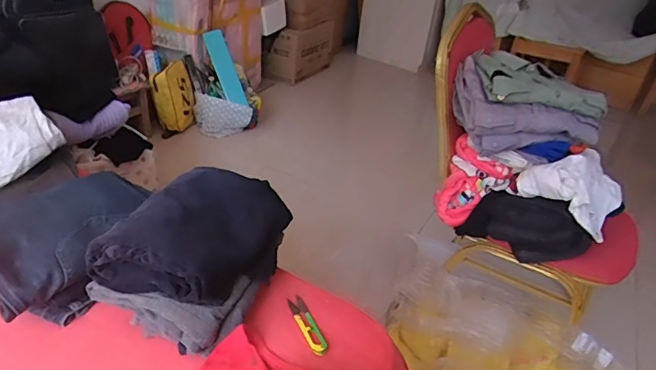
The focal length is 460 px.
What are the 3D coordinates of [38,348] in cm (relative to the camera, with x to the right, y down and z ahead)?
(-38.6, 21.7, 61.1)

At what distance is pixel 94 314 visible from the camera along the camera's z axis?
2.216 feet

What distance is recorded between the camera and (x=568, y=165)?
3.398 feet

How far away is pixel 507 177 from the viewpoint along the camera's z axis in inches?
45.64

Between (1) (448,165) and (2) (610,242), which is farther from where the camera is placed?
(1) (448,165)

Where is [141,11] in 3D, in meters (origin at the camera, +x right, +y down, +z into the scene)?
(-0.989, -0.918, 2.427)

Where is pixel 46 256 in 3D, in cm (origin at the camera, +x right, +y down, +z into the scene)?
(-38.9, 9.8, 63.2)

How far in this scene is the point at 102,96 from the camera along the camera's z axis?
196.6 centimetres

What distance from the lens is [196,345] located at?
1.958ft

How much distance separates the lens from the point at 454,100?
1.135 metres

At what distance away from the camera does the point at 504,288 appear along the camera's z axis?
1249mm

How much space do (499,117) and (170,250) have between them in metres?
0.754

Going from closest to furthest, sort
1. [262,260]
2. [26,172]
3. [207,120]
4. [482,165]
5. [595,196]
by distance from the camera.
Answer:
[262,260] → [26,172] → [595,196] → [482,165] → [207,120]

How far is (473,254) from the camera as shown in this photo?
4.075ft

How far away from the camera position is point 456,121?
1.168 metres

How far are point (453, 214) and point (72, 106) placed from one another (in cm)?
152.9

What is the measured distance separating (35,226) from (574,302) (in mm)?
1136

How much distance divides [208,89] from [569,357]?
2.065 meters

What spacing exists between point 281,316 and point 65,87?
1557mm

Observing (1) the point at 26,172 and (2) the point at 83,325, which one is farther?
(1) the point at 26,172

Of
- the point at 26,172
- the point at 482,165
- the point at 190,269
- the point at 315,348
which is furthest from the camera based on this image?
the point at 482,165

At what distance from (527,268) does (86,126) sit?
55.35 inches
